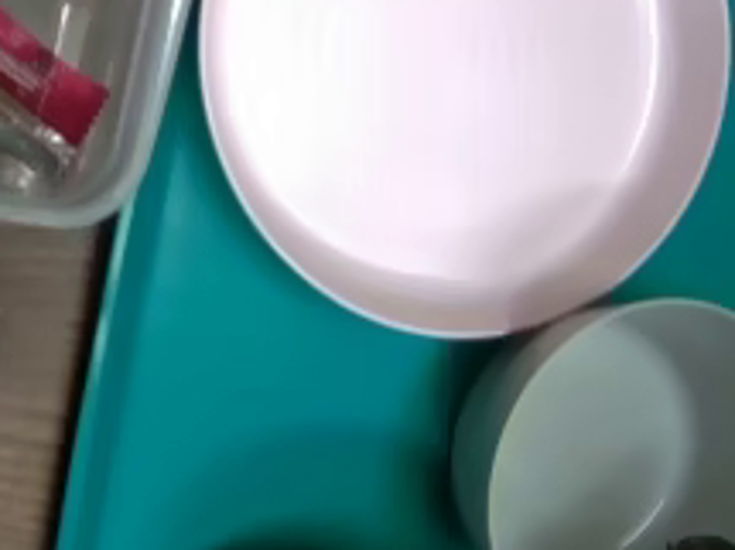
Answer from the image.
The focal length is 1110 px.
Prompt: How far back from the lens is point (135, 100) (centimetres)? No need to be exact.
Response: About 25 centimetres

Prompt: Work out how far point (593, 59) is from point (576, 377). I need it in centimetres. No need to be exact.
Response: About 11 centimetres

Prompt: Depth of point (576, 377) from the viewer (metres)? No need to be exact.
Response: About 0.42 metres

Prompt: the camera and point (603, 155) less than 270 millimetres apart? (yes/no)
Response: No

